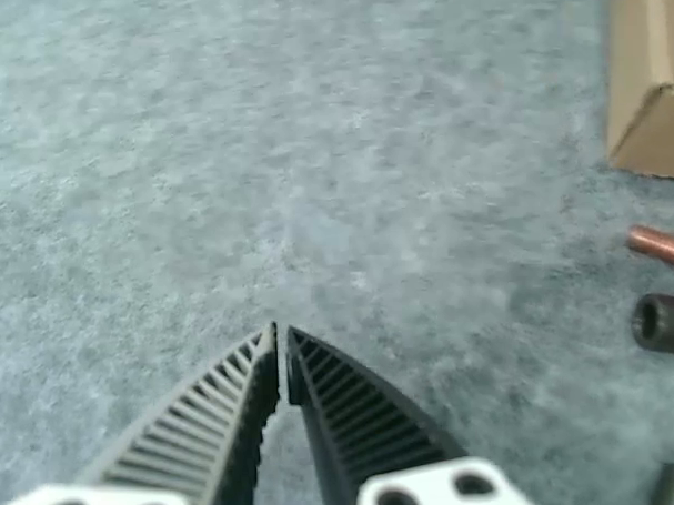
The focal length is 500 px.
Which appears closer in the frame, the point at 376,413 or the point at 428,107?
the point at 376,413

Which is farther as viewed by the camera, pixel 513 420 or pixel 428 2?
pixel 428 2

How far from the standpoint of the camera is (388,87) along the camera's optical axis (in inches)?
7.64

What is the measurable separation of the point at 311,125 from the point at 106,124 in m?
0.085

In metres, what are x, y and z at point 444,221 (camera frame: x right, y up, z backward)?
(0.037, 0.011, -0.173)

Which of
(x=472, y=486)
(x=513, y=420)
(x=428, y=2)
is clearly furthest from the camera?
(x=428, y=2)

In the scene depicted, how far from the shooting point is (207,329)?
17.0 centimetres

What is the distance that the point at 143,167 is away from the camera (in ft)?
0.638

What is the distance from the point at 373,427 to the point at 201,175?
12.9cm

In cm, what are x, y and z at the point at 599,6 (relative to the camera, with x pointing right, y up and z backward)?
(10.3, 9.7, -20.0)

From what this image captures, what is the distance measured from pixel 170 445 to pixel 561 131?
0.162m

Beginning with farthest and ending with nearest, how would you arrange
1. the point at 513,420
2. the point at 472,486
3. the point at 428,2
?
the point at 428,2 > the point at 513,420 > the point at 472,486

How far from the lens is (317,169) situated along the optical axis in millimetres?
184

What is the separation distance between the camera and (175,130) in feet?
0.649

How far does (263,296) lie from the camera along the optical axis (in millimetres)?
171

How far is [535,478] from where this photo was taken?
0.476 feet

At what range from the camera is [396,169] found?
0.181m

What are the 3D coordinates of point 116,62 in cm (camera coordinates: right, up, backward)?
(-9.4, 8.1, -21.4)

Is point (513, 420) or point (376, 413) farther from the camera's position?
point (513, 420)

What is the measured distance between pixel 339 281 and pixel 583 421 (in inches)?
3.33

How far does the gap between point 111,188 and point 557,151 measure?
0.542 ft

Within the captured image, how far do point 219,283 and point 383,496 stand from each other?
0.382 feet

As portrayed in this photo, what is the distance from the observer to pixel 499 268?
168mm
